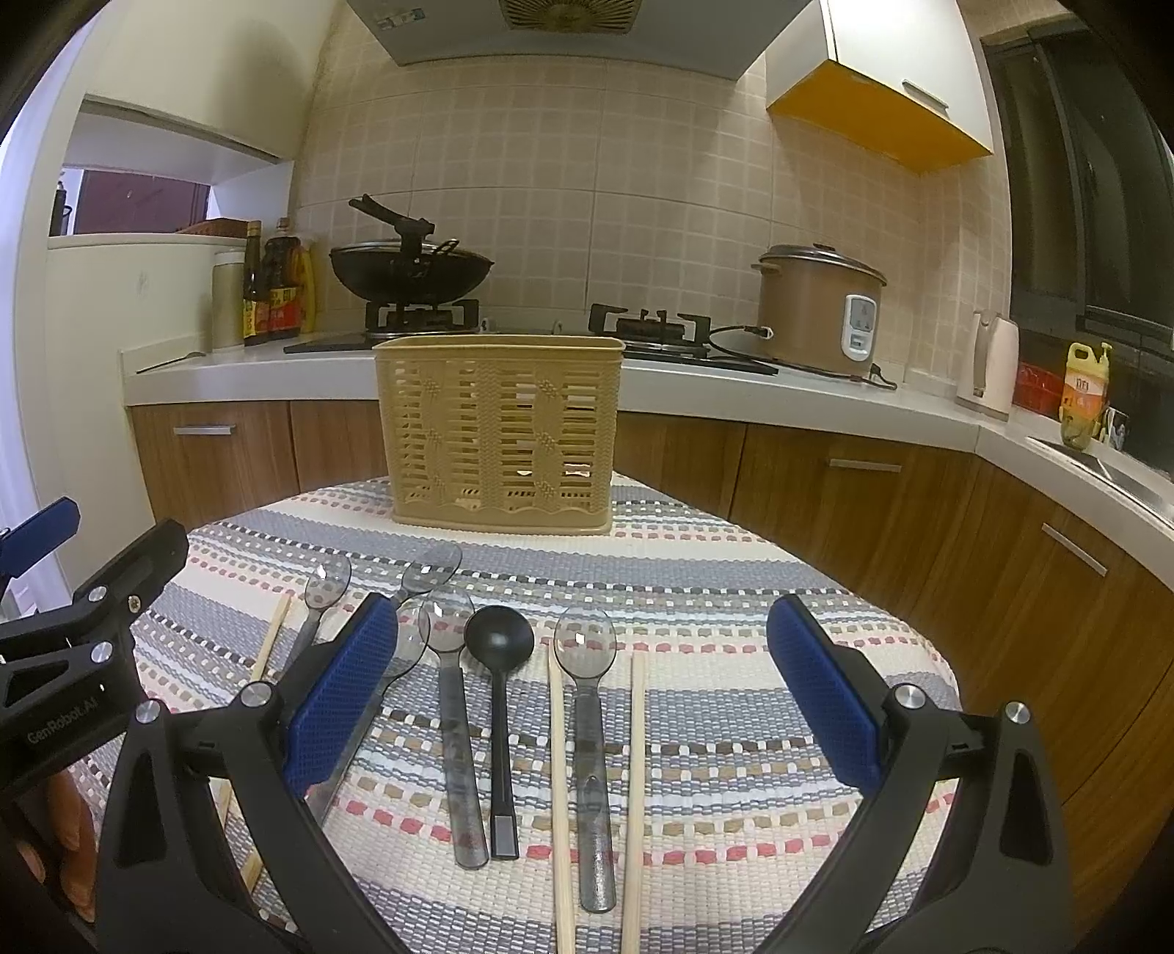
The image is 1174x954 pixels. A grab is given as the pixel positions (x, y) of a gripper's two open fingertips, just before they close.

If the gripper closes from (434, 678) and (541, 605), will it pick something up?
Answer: Yes

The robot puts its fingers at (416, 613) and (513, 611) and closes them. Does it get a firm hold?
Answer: No

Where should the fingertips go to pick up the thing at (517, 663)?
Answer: [[446, 651], [553, 643]]

